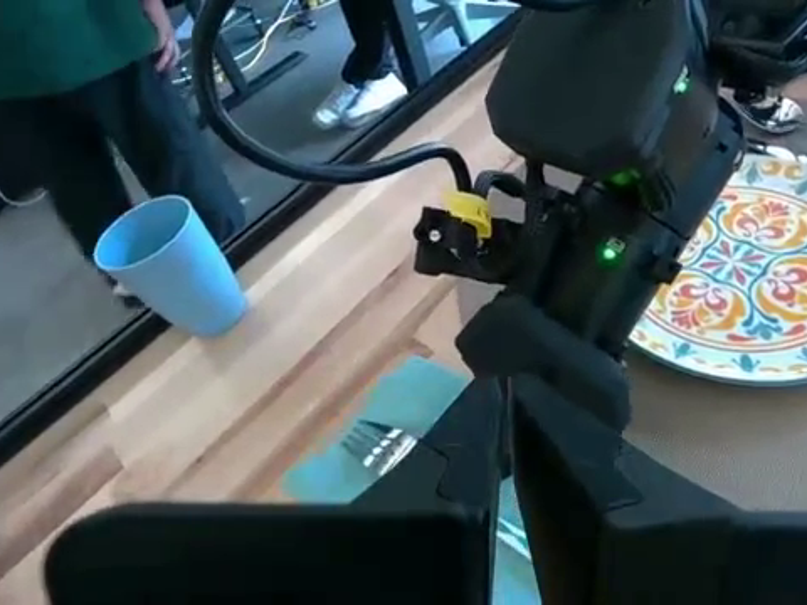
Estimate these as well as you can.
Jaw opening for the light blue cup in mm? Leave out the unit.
70
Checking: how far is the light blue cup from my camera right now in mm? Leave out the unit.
391
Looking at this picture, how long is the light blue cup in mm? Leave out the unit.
118
